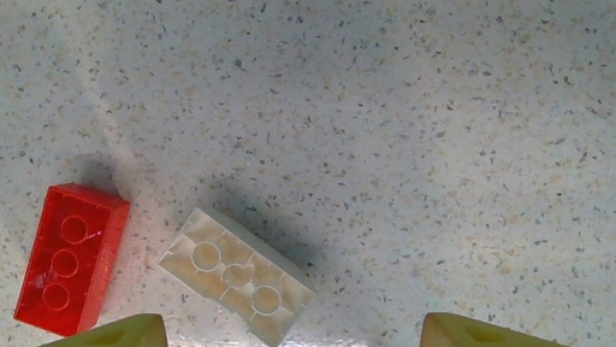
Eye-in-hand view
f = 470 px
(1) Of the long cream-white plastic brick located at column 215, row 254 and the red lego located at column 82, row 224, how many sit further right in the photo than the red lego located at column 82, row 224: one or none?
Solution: one
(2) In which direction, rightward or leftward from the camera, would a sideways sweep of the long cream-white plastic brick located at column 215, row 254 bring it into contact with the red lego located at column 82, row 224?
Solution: leftward
